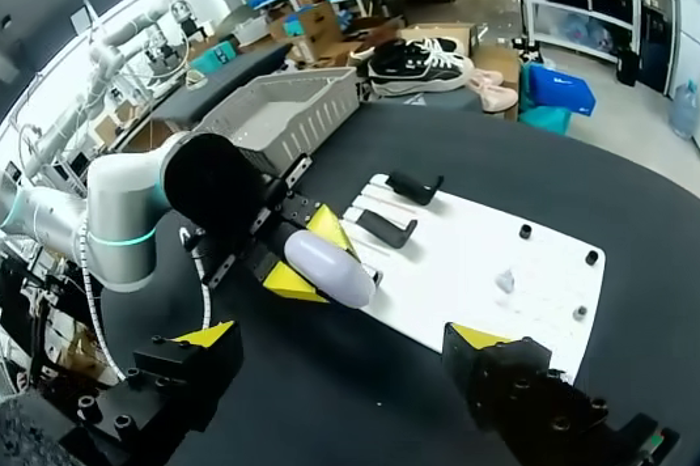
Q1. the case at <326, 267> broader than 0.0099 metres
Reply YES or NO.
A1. YES

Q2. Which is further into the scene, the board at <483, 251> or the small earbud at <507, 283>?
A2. the board

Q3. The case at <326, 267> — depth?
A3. approximately 0.13 metres

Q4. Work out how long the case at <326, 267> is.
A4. approximately 0.06 metres

